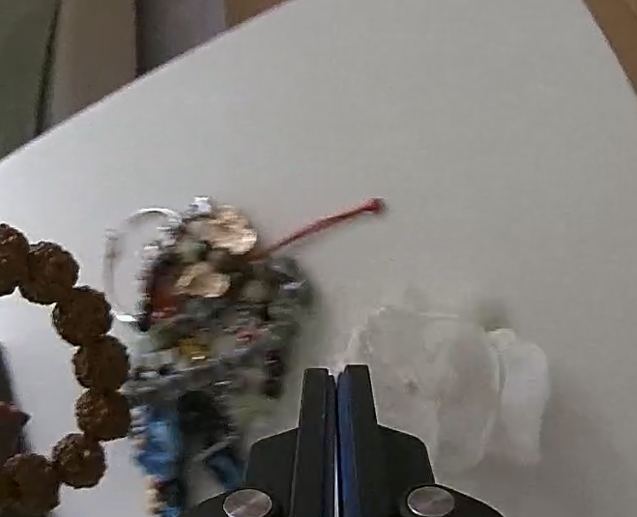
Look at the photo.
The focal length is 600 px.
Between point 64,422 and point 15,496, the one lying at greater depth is point 64,422.
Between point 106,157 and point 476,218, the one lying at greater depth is point 106,157.
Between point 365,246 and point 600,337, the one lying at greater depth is point 365,246.
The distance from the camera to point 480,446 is seventeen centimetres.
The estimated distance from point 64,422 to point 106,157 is thirteen centimetres.
